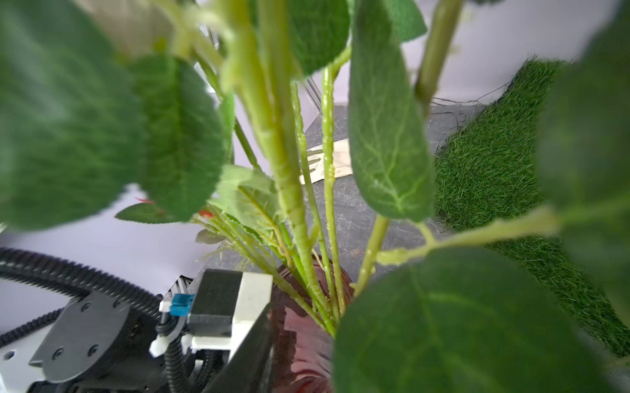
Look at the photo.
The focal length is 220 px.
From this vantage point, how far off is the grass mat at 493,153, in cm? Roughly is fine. 34 cm
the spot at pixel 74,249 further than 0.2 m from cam Yes
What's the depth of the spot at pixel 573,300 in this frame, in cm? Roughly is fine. 23 cm
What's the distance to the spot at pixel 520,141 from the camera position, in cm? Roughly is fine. 33 cm
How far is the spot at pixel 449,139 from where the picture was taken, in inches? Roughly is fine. 16 in
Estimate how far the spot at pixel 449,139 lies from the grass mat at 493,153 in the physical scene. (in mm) 81 mm
